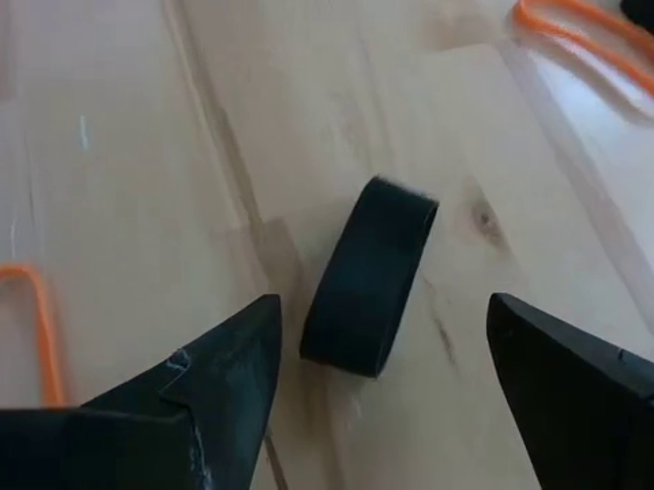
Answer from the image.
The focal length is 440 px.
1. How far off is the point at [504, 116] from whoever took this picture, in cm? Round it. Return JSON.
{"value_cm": 15}
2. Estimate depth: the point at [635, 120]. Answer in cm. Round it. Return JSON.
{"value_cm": 16}
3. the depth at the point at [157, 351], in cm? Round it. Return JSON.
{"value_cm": 12}
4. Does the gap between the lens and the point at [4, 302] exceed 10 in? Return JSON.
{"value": false}
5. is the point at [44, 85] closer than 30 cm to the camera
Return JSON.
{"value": true}
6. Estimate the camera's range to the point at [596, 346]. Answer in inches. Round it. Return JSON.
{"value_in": 3}
